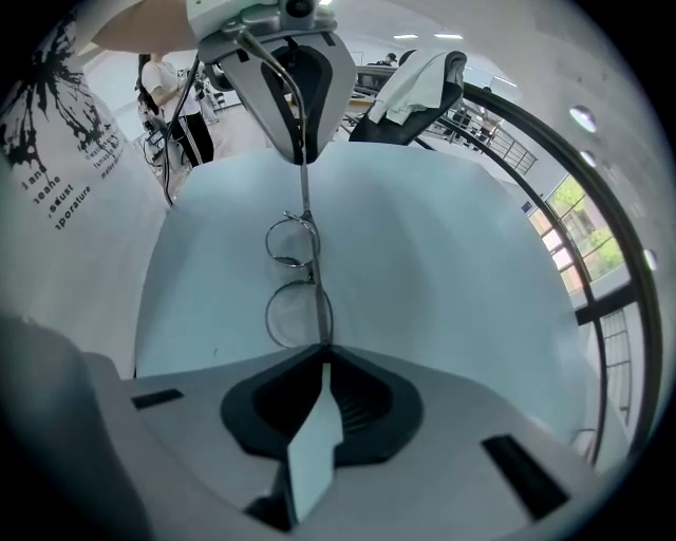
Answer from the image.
Q1. Find the depth of pixel (273, 135).
A1. About 8.8 centimeters

Q2. Would you say pixel (335, 146) or pixel (393, 226) is farther from the camera?
A2. Pixel (335, 146)

Q3. How far away from the viewer does pixel (374, 267) sit?
A3. About 15.3 centimeters

Q4. What's the depth to pixel (202, 359)?
A4. About 10.3 centimeters

Q5. Check whether the distance from the camera to pixel (324, 193) exceeds 10 centimeters. (yes/no)
A5. Yes

Q6. How far is pixel (305, 235) from me, looking through this camera?
A6. About 16.5 centimeters

